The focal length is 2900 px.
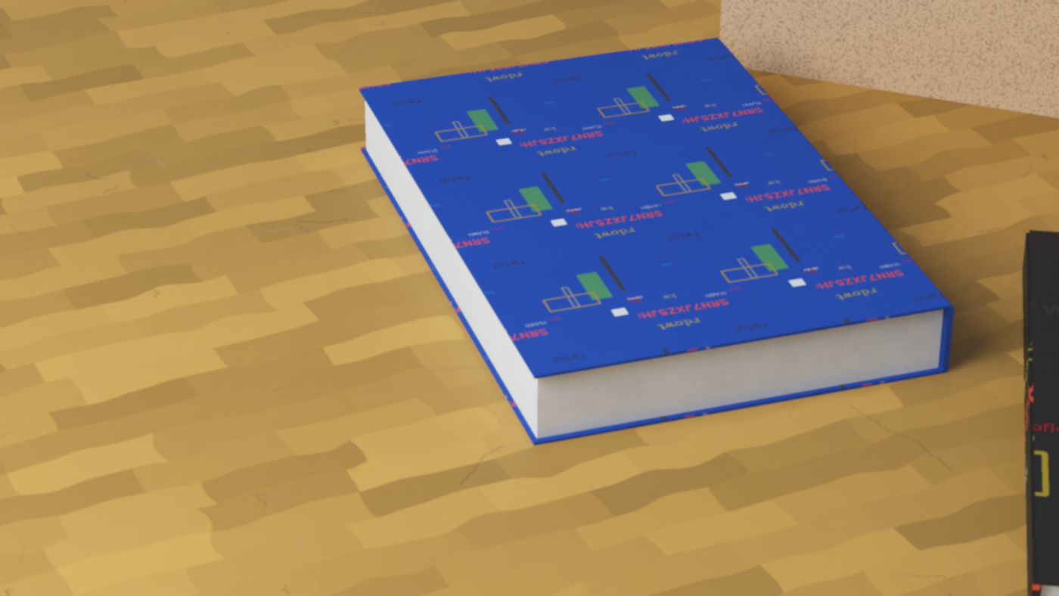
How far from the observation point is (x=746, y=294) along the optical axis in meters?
0.867

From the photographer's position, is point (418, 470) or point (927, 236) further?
point (927, 236)

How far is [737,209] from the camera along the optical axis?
0.912m

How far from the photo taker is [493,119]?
3.165ft

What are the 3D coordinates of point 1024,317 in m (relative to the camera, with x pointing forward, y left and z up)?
(0.894, -0.153, -0.006)

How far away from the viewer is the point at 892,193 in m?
0.972

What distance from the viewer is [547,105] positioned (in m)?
0.974

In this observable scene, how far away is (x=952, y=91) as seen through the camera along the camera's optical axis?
1.029 metres

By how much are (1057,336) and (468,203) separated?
0.188m

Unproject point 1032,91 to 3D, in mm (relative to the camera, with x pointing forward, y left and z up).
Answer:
(1018, -177, 73)

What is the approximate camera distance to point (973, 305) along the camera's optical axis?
0.909 meters

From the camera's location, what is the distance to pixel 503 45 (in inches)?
42.05

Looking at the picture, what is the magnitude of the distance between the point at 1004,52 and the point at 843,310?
0.193m

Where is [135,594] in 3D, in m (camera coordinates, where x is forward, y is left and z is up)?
(0.777, 0.106, -0.080)

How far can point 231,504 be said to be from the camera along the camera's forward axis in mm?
814

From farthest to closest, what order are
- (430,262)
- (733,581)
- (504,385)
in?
1. (430,262)
2. (504,385)
3. (733,581)

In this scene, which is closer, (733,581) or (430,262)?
(733,581)

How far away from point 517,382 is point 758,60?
0.793 feet

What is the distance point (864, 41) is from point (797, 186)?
12.4 centimetres

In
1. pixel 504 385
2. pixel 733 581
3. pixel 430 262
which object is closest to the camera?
pixel 733 581

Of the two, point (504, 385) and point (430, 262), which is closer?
point (504, 385)

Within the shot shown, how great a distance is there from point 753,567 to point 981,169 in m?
0.248

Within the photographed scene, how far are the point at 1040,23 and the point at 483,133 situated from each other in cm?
20.2
